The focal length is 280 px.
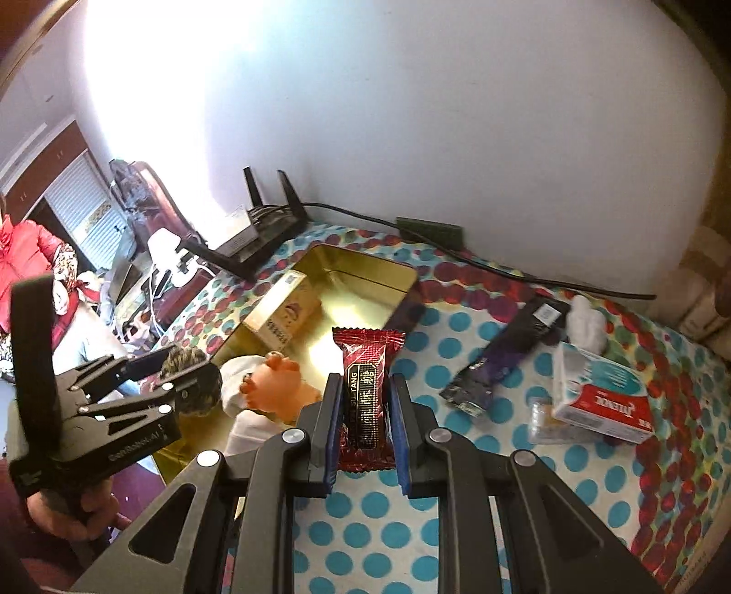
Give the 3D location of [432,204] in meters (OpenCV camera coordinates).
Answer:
(0.086, -0.134, 0.332)

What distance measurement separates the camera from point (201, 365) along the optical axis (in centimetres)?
17.7

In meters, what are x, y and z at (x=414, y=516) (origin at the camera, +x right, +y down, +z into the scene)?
(0.039, 0.165, 0.179)

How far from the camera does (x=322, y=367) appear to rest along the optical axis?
0.294m

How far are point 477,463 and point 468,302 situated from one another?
0.250 metres

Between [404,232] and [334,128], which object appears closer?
[334,128]

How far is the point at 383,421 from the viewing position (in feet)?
0.333

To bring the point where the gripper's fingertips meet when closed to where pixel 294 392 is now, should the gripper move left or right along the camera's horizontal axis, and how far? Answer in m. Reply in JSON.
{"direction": "left", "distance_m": 0.060}

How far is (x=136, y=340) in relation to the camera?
109.1 cm

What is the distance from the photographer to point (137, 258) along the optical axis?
143.4cm

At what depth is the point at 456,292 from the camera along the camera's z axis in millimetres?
307

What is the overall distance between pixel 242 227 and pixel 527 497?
0.485 metres

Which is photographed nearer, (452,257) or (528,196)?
(528,196)

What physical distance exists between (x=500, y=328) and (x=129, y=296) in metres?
1.620

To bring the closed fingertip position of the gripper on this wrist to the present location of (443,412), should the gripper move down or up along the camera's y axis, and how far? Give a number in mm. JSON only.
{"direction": "down", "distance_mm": 53}

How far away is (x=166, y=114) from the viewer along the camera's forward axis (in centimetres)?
49.5

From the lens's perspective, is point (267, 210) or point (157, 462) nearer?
point (157, 462)

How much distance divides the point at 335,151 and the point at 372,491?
1.338 ft

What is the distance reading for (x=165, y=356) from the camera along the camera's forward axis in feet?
0.638

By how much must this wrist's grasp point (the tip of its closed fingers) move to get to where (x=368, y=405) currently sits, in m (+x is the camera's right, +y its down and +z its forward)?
(0.000, 0.000, -0.025)

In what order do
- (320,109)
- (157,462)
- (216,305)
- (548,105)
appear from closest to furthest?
(548,105), (157,462), (320,109), (216,305)

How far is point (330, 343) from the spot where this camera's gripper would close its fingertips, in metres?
0.186

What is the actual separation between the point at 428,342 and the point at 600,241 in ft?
0.721

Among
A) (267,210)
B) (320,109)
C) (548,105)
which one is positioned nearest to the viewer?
(548,105)

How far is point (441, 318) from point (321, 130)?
0.297 meters

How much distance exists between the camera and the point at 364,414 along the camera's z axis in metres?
0.103

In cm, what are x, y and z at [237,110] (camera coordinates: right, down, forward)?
(-22.7, -35.6, 36.9)
